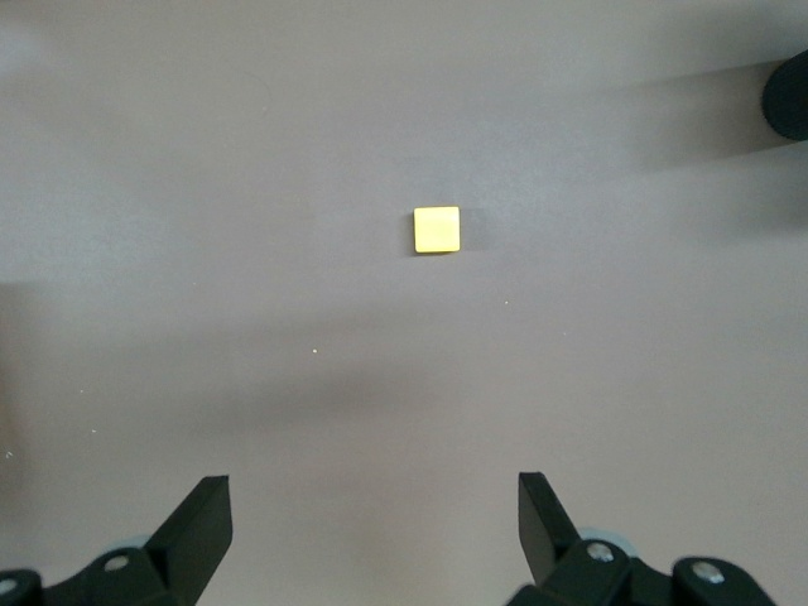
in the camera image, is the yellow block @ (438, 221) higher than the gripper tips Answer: Yes.
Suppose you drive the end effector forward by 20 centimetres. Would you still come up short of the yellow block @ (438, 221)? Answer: yes
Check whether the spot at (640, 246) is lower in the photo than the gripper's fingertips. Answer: No.
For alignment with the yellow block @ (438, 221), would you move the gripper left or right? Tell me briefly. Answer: The yellow block @ (438, 221) is positioned to the gripper's right.
